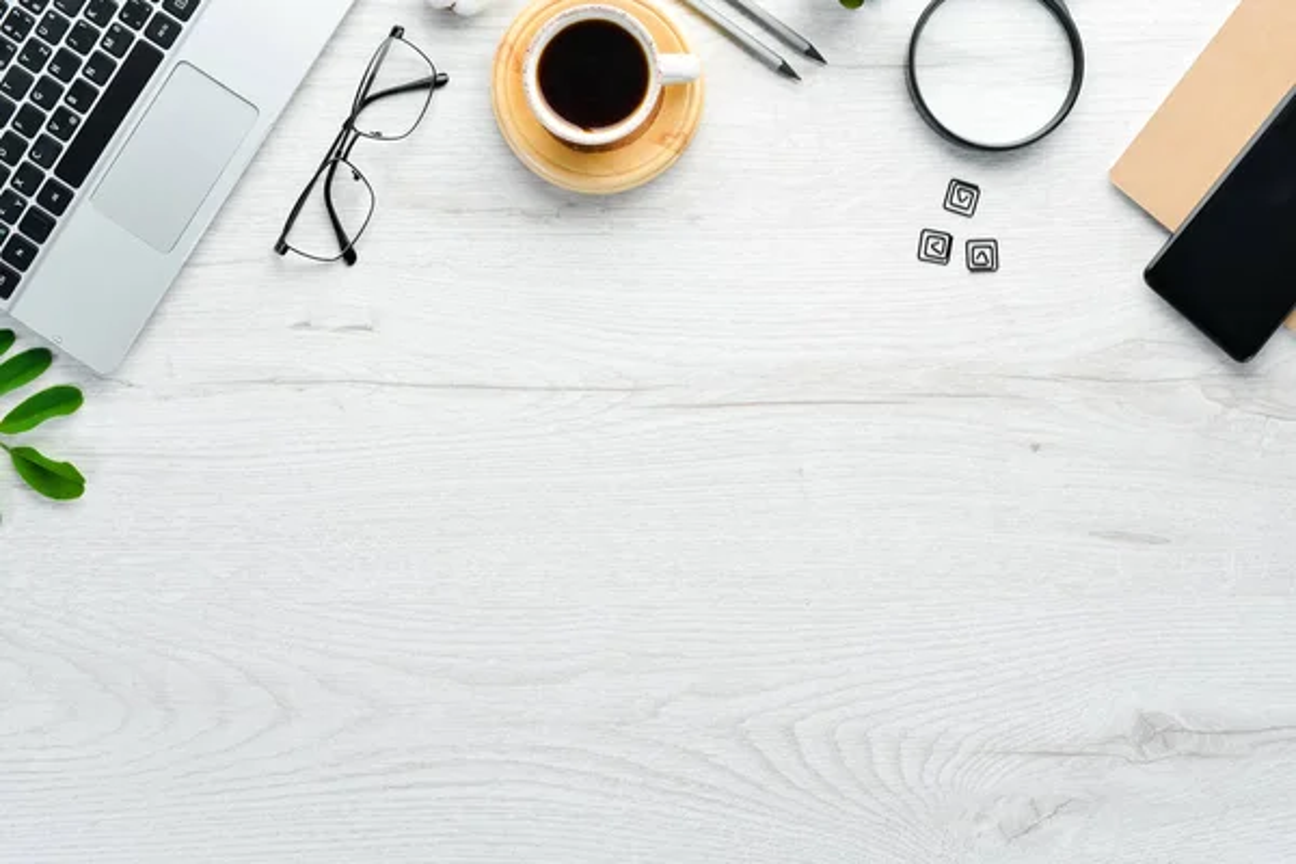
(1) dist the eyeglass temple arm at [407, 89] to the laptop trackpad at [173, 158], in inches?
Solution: roughly 5.7 in
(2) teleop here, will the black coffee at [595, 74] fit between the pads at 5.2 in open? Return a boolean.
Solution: true
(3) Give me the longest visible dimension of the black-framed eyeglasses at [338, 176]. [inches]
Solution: roughly 5.6 in
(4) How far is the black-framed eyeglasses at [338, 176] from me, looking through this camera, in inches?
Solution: roughly 42.6 in
